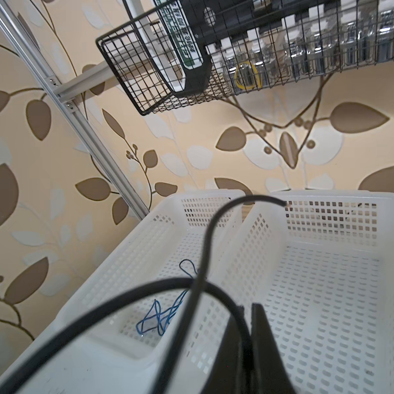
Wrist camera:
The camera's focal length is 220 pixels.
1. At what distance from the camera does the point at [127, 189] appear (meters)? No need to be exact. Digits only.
0.83
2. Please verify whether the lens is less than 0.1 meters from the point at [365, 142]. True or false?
False.
